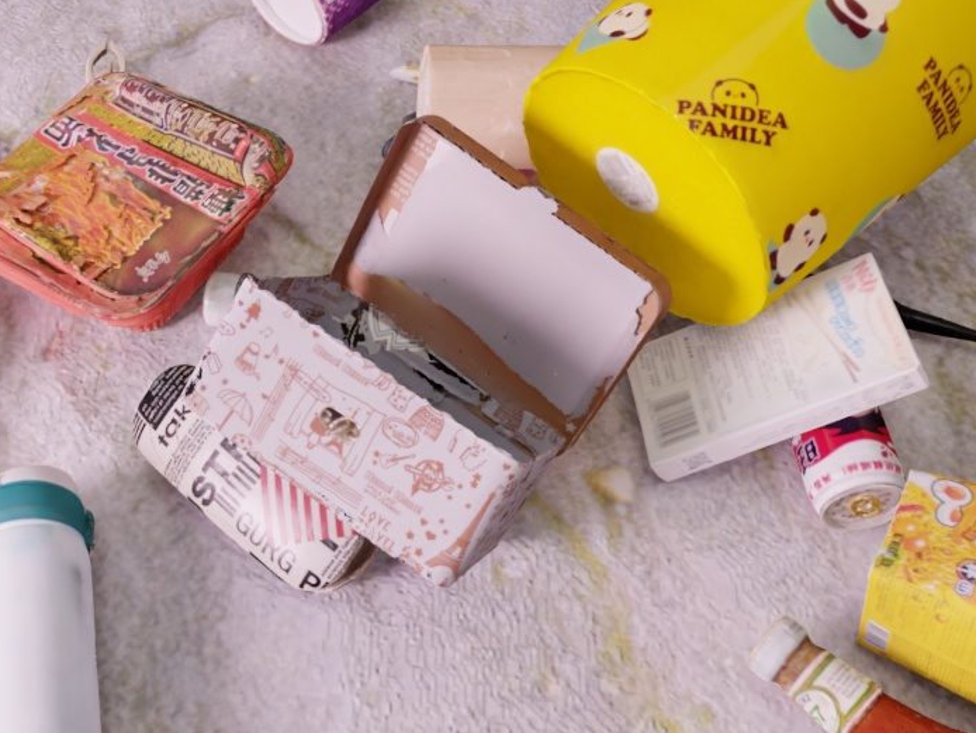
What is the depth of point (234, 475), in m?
0.701
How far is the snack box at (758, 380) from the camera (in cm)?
74.6
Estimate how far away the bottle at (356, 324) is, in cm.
80.9
